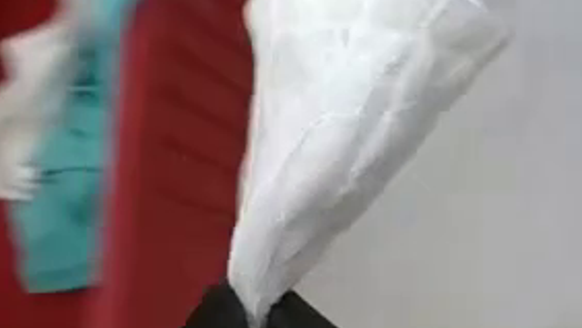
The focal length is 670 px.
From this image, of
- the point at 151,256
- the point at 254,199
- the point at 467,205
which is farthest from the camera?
the point at 467,205

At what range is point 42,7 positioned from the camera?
73.2cm

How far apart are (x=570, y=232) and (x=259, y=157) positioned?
0.375 meters

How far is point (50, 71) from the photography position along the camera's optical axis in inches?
25.74

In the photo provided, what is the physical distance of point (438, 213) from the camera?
1.607 ft

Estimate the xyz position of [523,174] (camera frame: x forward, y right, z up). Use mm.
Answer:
(463, 149, -8)

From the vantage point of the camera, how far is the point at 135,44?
35.9cm

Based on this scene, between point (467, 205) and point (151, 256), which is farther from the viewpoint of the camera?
point (467, 205)

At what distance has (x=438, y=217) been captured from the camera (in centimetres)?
48.9

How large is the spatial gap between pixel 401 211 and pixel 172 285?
20.4cm

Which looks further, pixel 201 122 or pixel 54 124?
pixel 54 124

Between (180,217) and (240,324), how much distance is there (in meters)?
0.293

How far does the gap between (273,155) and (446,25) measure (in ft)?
0.109

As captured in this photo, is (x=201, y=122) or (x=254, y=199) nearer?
(x=254, y=199)

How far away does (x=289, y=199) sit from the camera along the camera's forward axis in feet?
0.338

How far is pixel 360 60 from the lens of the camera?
0.108 meters

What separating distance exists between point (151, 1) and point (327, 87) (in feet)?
0.934

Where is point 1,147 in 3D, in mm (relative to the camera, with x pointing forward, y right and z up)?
(673, -307, 18)

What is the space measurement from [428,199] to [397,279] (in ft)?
0.203

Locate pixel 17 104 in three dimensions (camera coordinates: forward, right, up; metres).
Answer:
(0.669, -0.286, 0.063)

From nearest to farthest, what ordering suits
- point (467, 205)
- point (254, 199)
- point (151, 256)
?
point (254, 199) → point (151, 256) → point (467, 205)

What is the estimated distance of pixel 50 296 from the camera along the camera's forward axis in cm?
61.8

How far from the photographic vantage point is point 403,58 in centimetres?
10.7
